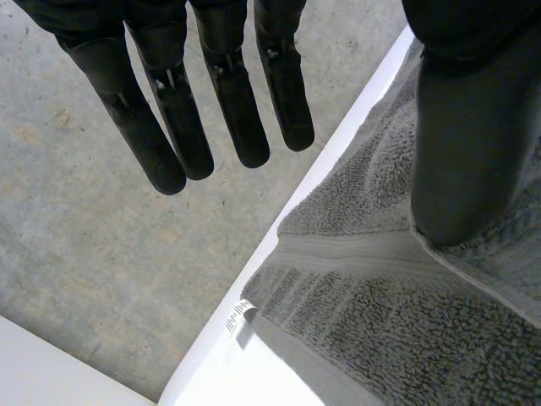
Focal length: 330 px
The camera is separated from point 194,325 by 0.60 meters.
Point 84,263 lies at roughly 0.57 meters from the camera.
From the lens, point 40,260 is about 0.55 meters away.
